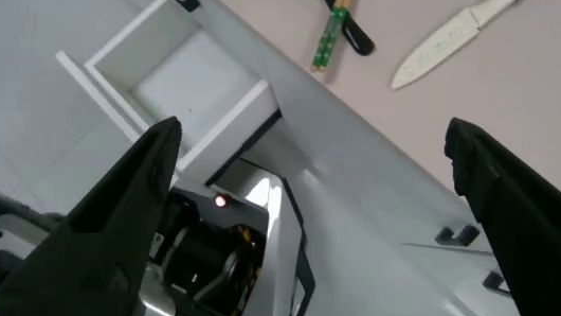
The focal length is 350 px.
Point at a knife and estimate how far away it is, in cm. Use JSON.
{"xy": [458, 31], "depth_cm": 32.4}
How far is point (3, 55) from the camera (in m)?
1.30
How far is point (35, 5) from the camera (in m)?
1.29
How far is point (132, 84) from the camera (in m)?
0.82
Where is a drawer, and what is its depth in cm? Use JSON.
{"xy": [162, 73], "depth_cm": 81.8}
